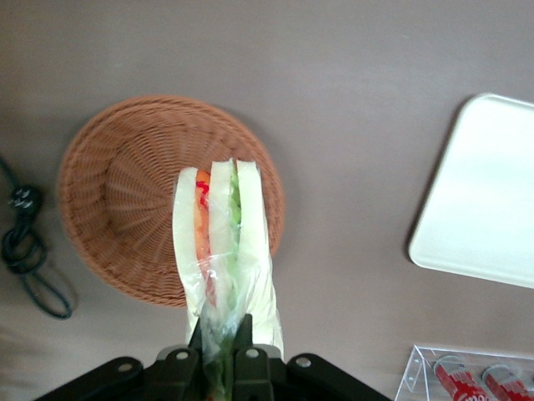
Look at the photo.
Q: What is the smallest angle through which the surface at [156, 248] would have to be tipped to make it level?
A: ~4°
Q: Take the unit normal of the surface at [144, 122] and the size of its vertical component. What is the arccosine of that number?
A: ~59°
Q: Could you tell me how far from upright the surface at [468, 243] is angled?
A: ~89°
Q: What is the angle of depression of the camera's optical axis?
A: ~73°
